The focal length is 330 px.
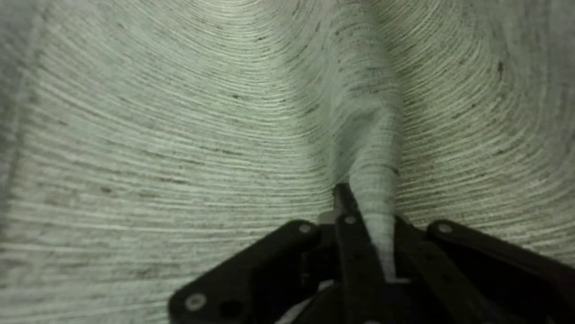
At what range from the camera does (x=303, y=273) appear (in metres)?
0.123

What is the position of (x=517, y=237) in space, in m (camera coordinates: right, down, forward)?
(0.113, 0.037, 0.163)

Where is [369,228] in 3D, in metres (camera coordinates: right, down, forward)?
(0.030, 0.025, 0.123)

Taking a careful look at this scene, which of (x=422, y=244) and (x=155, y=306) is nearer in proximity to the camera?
(x=422, y=244)

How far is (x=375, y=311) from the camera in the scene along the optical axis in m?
0.074

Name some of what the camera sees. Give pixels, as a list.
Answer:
- curtain (179, 135)

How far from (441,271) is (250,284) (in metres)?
0.053

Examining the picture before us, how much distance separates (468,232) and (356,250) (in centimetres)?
4.6

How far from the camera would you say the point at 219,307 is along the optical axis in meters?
0.085

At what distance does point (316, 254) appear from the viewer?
121 mm

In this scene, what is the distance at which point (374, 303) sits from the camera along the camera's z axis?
0.253ft

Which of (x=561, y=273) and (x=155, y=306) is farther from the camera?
(x=155, y=306)

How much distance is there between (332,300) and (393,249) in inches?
1.23

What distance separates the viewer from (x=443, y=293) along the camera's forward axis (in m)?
0.082

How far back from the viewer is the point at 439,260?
0.314 feet

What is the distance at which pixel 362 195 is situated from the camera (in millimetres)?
146

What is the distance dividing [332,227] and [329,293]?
42 mm
